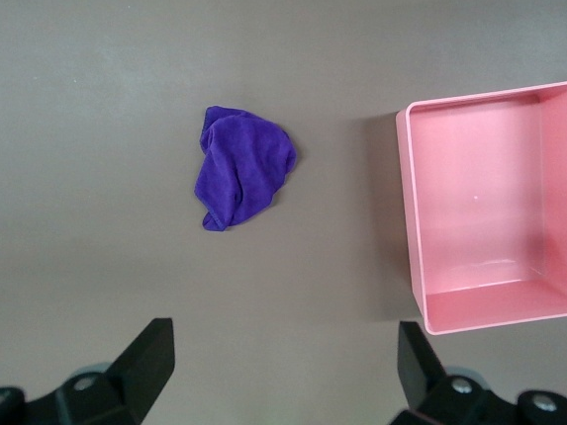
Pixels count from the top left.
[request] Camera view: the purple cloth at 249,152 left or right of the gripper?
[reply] left
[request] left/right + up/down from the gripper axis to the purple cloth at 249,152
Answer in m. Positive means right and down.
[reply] (-0.079, -0.067)
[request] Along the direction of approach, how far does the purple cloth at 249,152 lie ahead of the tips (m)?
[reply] 0.395
